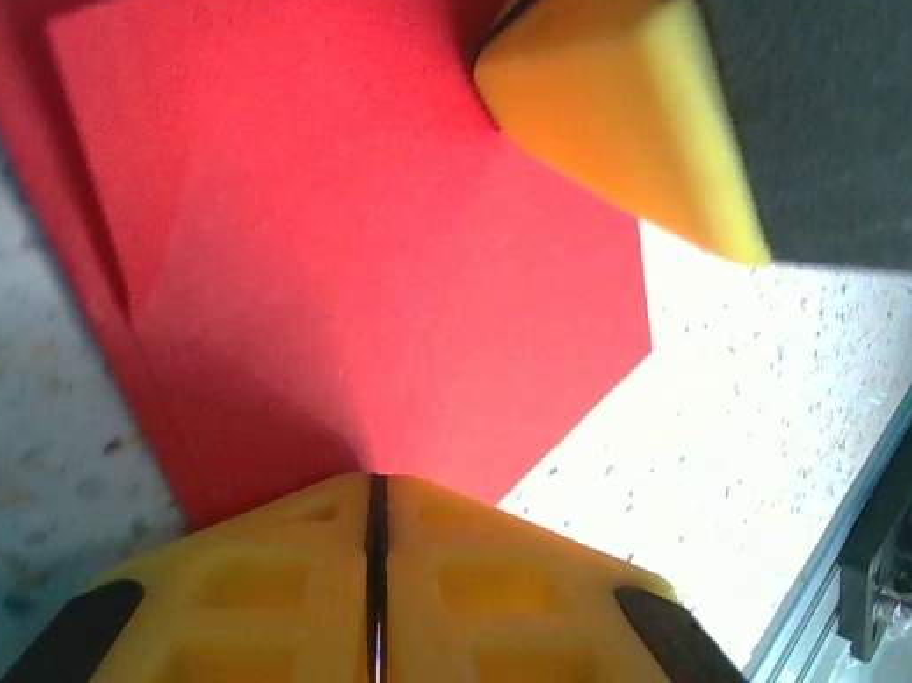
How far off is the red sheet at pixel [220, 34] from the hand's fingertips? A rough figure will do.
6 centimetres
